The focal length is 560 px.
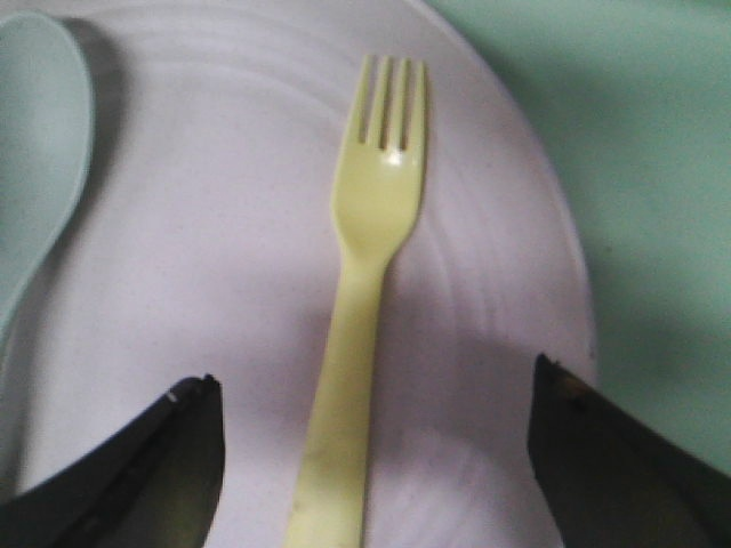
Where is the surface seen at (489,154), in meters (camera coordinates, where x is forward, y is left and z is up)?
(0.160, -0.036, 0.030)

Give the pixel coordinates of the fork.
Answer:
(363, 309)

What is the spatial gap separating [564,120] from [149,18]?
5.13 inches

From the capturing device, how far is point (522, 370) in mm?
156

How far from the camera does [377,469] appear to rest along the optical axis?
169 millimetres

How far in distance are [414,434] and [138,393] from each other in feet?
0.275

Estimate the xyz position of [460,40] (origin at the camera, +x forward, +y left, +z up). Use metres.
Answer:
(0.161, -0.028, 0.063)

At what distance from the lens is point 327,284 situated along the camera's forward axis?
172 millimetres

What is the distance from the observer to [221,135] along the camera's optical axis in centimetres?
17.2

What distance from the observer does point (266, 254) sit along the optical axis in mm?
172

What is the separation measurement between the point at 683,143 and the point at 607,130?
0.023 metres

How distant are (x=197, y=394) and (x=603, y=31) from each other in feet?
0.513

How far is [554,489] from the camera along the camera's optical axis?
10.3cm

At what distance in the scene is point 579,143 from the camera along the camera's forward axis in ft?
0.564

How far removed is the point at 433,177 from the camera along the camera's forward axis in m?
0.165
